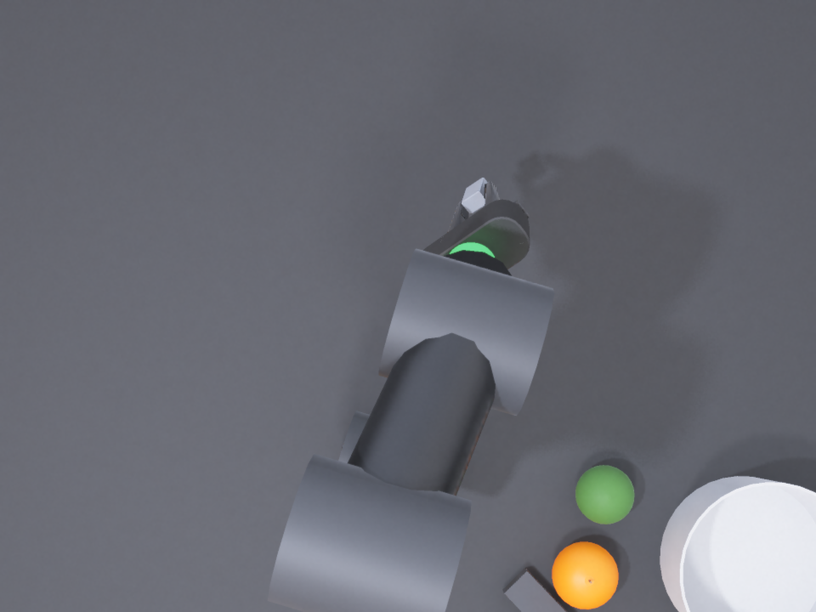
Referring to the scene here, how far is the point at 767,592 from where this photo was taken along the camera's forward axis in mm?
1289

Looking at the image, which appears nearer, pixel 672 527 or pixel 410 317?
pixel 410 317

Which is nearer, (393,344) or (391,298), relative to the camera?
(393,344)

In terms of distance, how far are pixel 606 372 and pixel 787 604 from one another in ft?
1.110

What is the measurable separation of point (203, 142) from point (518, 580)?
638mm

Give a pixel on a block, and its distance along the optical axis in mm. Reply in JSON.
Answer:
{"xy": [474, 196], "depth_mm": 1126}

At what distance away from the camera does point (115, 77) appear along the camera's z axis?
4.422 feet

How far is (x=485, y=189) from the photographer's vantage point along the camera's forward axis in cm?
112.5

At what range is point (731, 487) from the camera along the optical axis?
3.975 feet

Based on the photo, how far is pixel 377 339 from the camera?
1321mm

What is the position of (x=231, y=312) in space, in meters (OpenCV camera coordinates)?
(-0.211, 0.008, 1.326)

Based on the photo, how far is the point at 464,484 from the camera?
1307 millimetres

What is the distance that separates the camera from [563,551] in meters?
1.264

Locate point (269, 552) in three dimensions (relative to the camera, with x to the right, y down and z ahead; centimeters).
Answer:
(-16.2, 28.9, 130.5)

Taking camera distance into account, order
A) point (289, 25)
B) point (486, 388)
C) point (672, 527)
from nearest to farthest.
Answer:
point (486, 388) < point (672, 527) < point (289, 25)

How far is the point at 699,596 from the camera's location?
1290 mm

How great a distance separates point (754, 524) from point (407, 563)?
0.718 meters

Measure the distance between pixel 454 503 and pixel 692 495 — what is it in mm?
627
